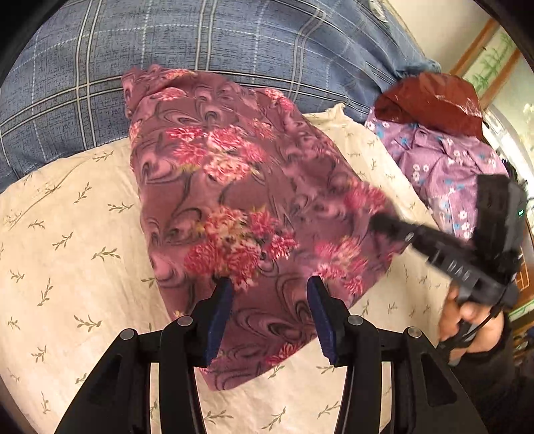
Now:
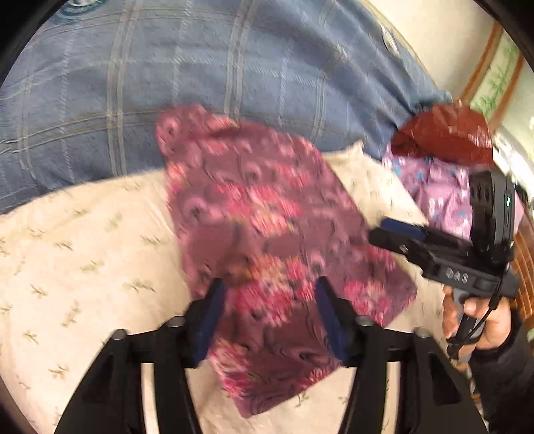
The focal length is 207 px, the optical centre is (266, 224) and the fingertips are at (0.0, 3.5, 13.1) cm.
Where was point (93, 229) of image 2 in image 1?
[64, 204]
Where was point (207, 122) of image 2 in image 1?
[164, 75]
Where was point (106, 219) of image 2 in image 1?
[75, 192]
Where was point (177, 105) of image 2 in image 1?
[142, 68]
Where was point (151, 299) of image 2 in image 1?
[117, 267]
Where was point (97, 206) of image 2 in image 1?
[67, 181]
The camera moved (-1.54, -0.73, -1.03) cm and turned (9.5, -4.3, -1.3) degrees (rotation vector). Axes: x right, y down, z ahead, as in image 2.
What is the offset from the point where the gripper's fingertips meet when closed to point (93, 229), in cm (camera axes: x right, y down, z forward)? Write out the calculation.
In image 1: (64, 204)
Lens distortion: too large to triangulate
Depth by eye ≈ 16.0 cm
Right of the camera ≈ -18.2 cm
Down from the camera ≈ 0.5 cm
Offset = (right, down, depth) - fingertips = (-18.2, 0.5, 16.0) - (0.0, 3.5, 13.1) = (-18.2, -3.0, 2.9) cm
Between the fingers? no
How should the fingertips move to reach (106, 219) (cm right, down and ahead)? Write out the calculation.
In image 1: (75, 192)
Lens distortion: too large to triangulate
Depth by eye ≈ 17.1 cm
Right of the camera ≈ -17.1 cm
Down from the camera ≈ -0.5 cm
Offset = (right, down, depth) - fingertips = (-17.1, -0.5, 17.1) - (0.0, 3.5, 13.1) = (-17.1, -4.0, 4.0) cm
Between the fingers? no
